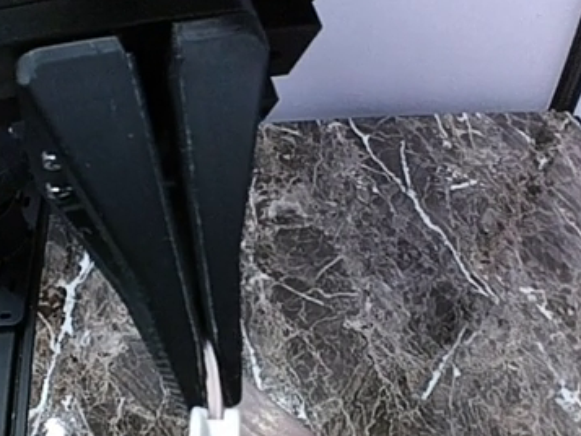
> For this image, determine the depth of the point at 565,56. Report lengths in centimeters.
Looking through the camera, the point at 565,56 is about 73.6 centimeters away.
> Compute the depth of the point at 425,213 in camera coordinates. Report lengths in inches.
The estimated depth of the point at 425,213 from the camera is 22.7 inches.
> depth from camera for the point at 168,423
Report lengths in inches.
Relative to the camera, the point at 168,423 sits at a depth of 15.7 inches.
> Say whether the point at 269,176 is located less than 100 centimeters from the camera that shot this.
yes
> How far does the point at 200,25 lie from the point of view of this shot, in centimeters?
From the lens, the point at 200,25 is about 10.3 centimeters away.
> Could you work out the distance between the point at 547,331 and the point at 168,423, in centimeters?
The straight-line distance between the point at 547,331 and the point at 168,423 is 35.3 centimeters.
